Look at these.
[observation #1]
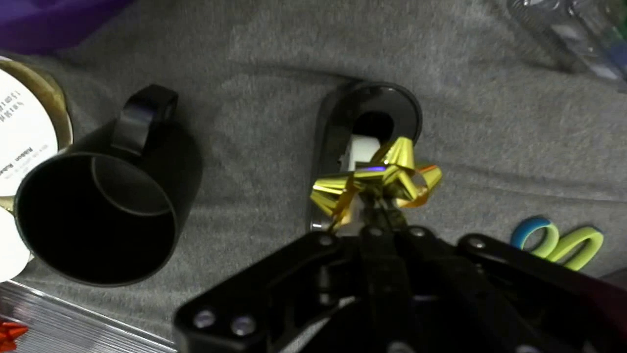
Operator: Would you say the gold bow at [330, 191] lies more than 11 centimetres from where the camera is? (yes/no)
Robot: yes
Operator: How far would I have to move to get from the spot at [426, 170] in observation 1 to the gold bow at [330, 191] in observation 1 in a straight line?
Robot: about 4.6 centimetres
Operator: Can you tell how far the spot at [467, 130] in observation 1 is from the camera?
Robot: about 30.3 centimetres
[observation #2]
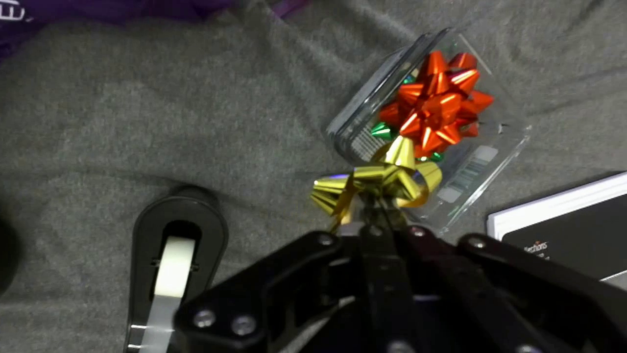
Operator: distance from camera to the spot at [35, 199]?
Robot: about 27.7 centimetres
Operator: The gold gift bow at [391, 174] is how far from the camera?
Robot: about 15.9 centimetres
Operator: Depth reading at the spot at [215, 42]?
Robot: about 28.1 centimetres
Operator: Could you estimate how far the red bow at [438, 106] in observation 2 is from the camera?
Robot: about 21.3 centimetres
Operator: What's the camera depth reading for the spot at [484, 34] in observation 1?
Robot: about 27.3 centimetres
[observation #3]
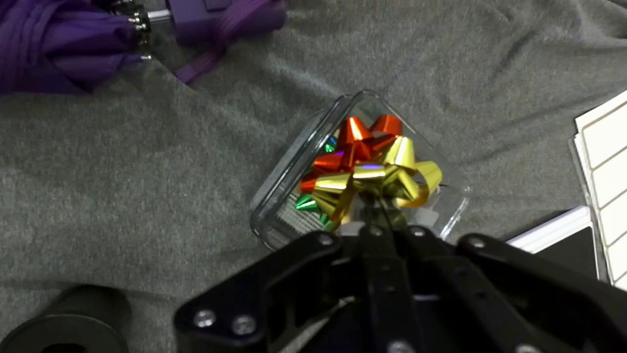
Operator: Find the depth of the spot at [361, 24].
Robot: about 29.7 centimetres
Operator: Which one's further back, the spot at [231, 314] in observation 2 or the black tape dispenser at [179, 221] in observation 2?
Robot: the black tape dispenser at [179, 221] in observation 2
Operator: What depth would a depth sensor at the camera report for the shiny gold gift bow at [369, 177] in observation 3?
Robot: about 15.9 centimetres
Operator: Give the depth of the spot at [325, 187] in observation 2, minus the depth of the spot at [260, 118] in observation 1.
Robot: -10.8 centimetres
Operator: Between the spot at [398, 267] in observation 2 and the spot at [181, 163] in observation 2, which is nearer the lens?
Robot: the spot at [398, 267] in observation 2
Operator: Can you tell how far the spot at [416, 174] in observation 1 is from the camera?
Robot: about 16.3 centimetres
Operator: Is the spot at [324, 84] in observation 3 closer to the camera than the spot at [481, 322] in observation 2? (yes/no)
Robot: no
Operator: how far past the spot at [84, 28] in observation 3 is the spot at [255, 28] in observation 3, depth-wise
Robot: about 5.1 centimetres
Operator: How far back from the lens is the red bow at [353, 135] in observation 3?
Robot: about 18.6 centimetres
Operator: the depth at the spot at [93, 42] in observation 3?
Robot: about 19.9 centimetres
